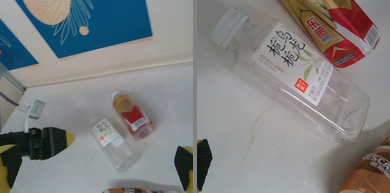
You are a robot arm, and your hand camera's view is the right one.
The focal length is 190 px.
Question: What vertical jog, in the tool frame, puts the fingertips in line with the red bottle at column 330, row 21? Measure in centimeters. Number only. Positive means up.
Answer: 3.6

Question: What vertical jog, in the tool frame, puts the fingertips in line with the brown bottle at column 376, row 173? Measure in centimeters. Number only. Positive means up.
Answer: -12.7

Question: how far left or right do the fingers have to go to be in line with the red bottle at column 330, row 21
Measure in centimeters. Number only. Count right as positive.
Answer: 3.4

